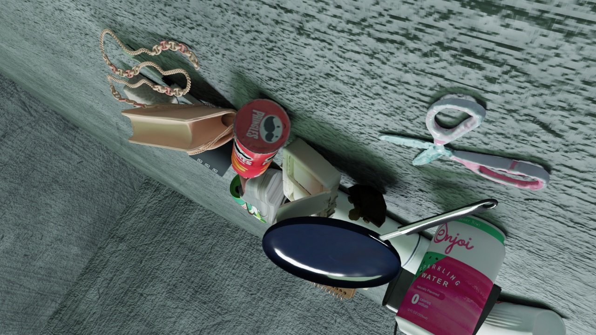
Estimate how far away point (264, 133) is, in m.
0.61
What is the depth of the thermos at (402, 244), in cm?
74.7
